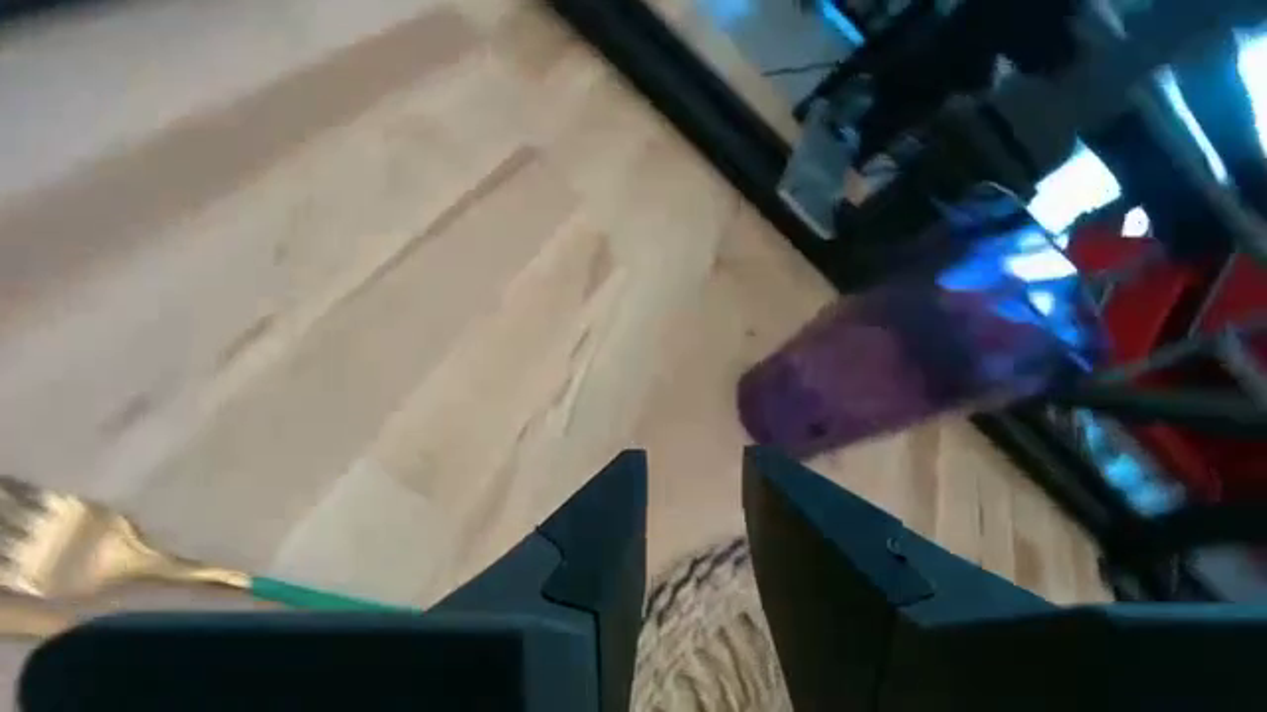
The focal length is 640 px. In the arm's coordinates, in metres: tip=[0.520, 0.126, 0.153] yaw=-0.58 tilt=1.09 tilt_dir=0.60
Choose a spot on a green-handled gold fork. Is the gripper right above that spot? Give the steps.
Green-handled gold fork: pixel (80, 556)
Going straight down, the gripper lands at: (403, 633)
Gap right in the image ≈ -0.089 m
Gap up in the image ≈ 0.008 m
Image right, in the arm's axes = (cos(yaw), sin(yaw)) = (cos(-0.58), sin(-0.58)) = (0.836, -0.548)
Image up, in the arm's axes = (-sin(yaw), cos(yaw)) = (0.548, 0.836)
Move = gap right × image right + gap up × image up = -0.089 × (0.836, -0.548) + 0.008 × (0.548, 0.836) = (-0.070, 0.055) m
Goal = tip + move = (0.520, 0.126) + (-0.070, 0.055) = (0.450, 0.181) m
Distance to move = √((-0.070)² + 0.055²) = 0.089 m
Lined up (within 0.02 m)? 0.089 ≥ 0.02, so no
